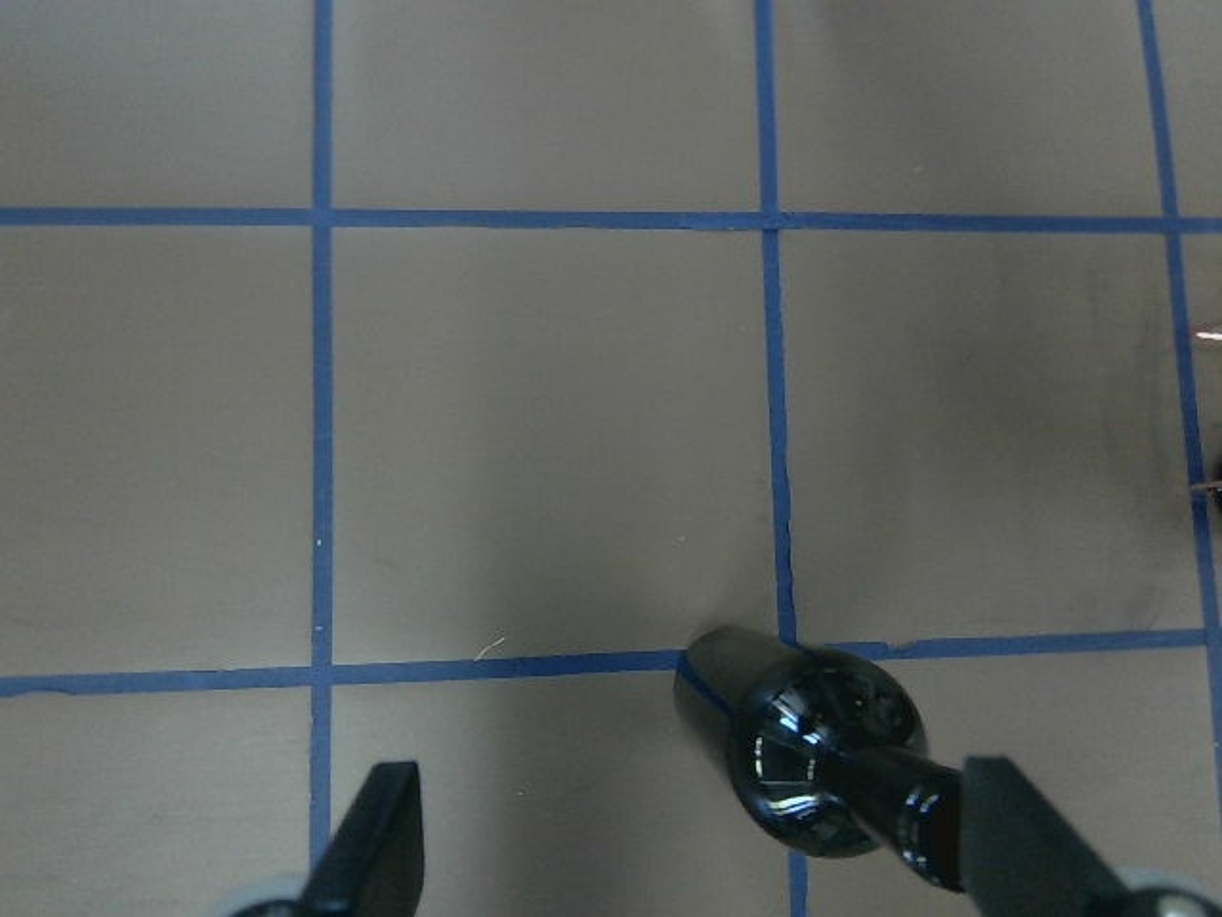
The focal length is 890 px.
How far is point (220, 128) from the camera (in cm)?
47.4
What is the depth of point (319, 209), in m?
0.474
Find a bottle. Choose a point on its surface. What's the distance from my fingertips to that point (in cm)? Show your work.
Where the fingertips would meet: pixel (684, 779), depth: about 16.0 cm
Bottle: pixel (812, 734), depth: about 30.2 cm
Forward = object depth - fingertip depth = 30.2 - 16.0 = 14.2 cm
Right of the fingertips: about 5.4 cm
Down from the fingertips: about 3.5 cm
Distance = sqrt(forward^2 + right^2 + down^2) = sqrt(14.2^2 + 5.4^2 + 3.5^2) = 15.6 cm
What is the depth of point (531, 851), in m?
0.449
